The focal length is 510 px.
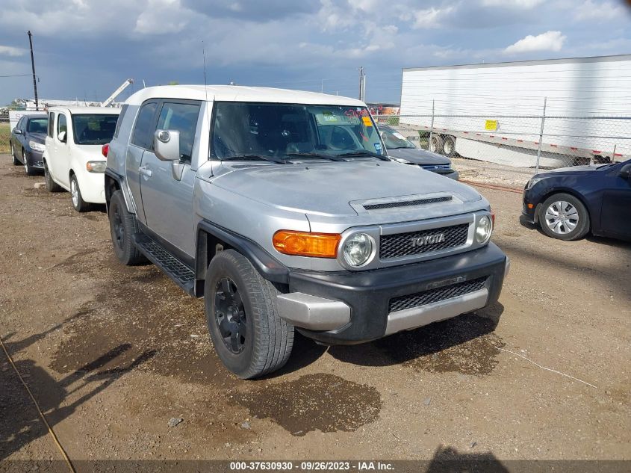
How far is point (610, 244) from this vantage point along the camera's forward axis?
721 cm

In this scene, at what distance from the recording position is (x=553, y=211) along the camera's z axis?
7.55m

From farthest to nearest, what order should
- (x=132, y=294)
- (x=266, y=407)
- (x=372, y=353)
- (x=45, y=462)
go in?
(x=132, y=294)
(x=372, y=353)
(x=266, y=407)
(x=45, y=462)

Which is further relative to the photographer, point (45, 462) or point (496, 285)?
point (496, 285)

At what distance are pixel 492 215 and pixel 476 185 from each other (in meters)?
10.1

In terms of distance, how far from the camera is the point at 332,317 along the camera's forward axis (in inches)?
112

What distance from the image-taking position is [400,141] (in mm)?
11414

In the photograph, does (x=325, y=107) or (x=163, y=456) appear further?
(x=325, y=107)

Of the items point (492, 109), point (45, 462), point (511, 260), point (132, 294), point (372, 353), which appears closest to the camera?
point (45, 462)

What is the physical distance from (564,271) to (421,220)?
3728mm

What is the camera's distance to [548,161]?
699 inches

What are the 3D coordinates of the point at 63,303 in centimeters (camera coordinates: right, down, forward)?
(-241, 64, 484)

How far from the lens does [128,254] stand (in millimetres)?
5559

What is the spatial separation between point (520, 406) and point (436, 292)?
3.02 feet

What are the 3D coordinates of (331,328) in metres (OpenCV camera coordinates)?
(0.09, 0.53, 2.91)

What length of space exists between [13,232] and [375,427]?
21.9 ft

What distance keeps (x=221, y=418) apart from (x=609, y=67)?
54.6ft

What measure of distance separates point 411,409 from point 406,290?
2.71 ft

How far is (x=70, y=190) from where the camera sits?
9102mm

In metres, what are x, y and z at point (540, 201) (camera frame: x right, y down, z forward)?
(3.42, -0.53, 7.70)

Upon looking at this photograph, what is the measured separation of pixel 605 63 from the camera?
1539 centimetres

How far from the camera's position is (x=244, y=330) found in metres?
3.35

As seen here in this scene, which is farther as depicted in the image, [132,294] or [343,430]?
[132,294]
